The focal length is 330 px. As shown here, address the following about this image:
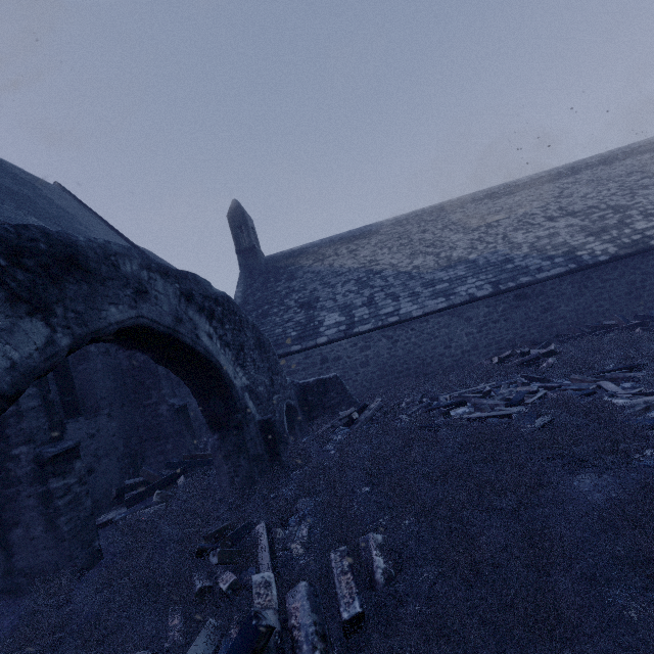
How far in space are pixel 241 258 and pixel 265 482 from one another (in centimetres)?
1577

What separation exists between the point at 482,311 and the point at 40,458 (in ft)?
45.6

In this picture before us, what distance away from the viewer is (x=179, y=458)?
32.3ft

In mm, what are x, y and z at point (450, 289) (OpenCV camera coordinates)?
(5216, -1580, 13852)

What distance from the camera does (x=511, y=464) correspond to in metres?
4.60

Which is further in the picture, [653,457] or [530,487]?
[653,457]

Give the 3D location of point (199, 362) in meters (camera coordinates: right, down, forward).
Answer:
(-2.35, 0.65, 6.05)

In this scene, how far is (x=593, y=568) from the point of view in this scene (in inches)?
108

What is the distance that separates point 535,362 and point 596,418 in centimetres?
491

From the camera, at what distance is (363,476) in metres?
5.80

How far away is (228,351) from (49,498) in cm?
384

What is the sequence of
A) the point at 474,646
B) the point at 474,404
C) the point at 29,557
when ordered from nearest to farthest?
1. the point at 474,646
2. the point at 29,557
3. the point at 474,404

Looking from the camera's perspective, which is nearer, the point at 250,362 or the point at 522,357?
the point at 250,362

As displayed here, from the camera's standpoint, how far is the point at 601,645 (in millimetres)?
2008

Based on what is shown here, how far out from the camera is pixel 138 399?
1000 cm

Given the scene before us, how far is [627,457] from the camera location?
169 inches

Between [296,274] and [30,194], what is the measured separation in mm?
11037

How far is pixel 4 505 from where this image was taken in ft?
18.6

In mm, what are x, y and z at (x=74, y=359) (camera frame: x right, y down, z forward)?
(-6901, 878, 8922)

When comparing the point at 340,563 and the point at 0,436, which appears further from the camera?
the point at 0,436

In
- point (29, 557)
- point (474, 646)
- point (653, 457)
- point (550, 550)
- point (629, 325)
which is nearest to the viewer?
point (474, 646)

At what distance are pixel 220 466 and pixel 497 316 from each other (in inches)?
459

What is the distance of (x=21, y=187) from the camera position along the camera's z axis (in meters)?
11.5
